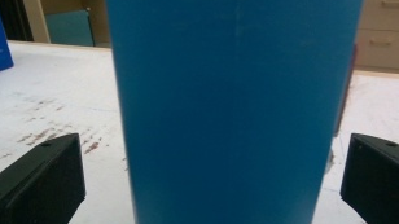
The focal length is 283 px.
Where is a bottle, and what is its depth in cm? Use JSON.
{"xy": [236, 122], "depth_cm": 4.2}
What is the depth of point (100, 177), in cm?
19.7
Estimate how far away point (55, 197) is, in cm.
6.6
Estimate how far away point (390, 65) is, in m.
2.113
